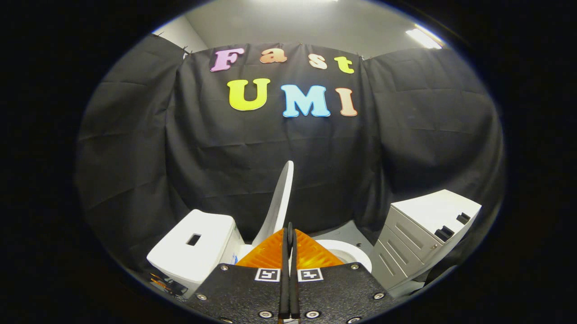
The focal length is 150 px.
Input: How far does the camera sit from the spot at pixel (322, 159)?
A) 175.5 centimetres
B) 109.7 centimetres
C) 280.7 centimetres
Output: B
Input: Work out how far the spot at pixel (344, 125) is from the spot at pixel (322, 159).
A) 23.3 centimetres
B) 14.2 centimetres
C) 38.2 centimetres
Output: C
Input: From where this photo was taken, how far away is the spot at pixel (306, 58)?
A) 23.0 centimetres
B) 47.9 centimetres
C) 99.6 centimetres
D) 207.3 centimetres
Output: C
Input: How far off is the spot at pixel (344, 125) from whoever took this picture?
A) 71.5 centimetres
B) 111.8 centimetres
C) 45.8 centimetres
Output: B
Input: what is distance of the spot at pixel (185, 111) to the camera
A) 41.7 centimetres
B) 80.9 centimetres
Output: B
Input: Compute the depth of the spot at pixel (266, 155) in camera coordinates.
A) 306.8 centimetres
B) 100.1 centimetres
C) 175.2 centimetres
D) 57.1 centimetres
Output: B
Input: From the camera, how far is the spot at pixel (359, 203)?
A) 381.3 centimetres
B) 222.7 centimetres
C) 652.8 centimetres
D) 130.1 centimetres
Output: D
